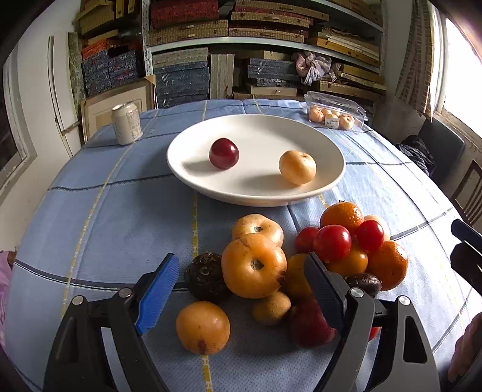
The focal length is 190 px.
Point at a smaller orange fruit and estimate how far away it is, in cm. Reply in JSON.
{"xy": [389, 261], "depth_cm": 11.6}
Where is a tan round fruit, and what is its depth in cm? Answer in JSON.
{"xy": [203, 330], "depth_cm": 9.6}
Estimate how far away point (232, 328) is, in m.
0.121
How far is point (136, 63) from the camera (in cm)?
88.1
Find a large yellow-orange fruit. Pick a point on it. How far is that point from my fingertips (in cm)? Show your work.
Where the fingertips would meet: pixel (241, 253), depth ~ 13.1 cm
Large yellow-orange fruit: pixel (253, 263), depth ~ 11.0 cm
Forward = object depth - fingertip depth = 11.0 - 13.1 = -2.1 cm
Right of the fingertips ~ 0.7 cm
Down from the fingertips ~ 0.1 cm
Straight-line distance = sqrt(forward**2 + right**2 + down**2) = sqrt((-2.1)**2 + 0.7**2 + 0.1**2) = 2.2 cm
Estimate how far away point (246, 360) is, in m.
0.101
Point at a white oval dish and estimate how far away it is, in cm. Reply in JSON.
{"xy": [255, 181], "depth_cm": 23.6}
